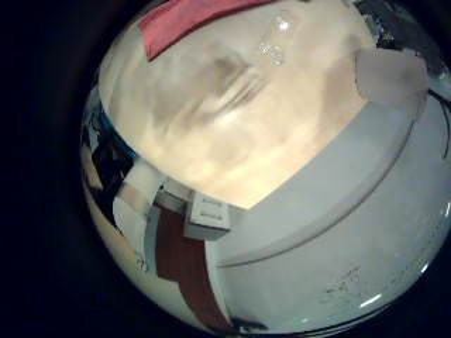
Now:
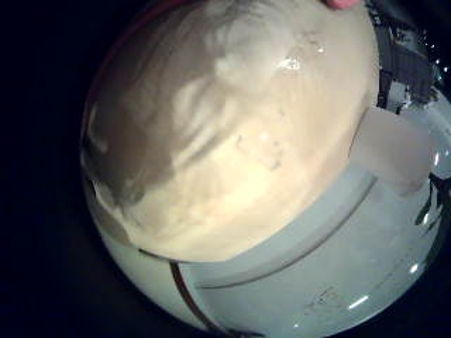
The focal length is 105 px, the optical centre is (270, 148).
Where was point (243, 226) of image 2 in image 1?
[264, 127]
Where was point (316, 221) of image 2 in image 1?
[344, 189]
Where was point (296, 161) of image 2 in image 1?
[297, 65]
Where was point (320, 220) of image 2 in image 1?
[348, 187]
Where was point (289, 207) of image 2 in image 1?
[306, 125]
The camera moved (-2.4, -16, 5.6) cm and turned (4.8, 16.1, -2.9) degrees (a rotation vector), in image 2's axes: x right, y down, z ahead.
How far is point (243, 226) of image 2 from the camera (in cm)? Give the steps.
Same point in image 1: (264, 127)
Lens distortion: too large to triangulate
Estimated depth ≈ 15.1 cm
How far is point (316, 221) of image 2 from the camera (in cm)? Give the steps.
Same point in image 1: (344, 189)
Lens distortion: too large to triangulate
Estimated depth ≈ 57.8 cm
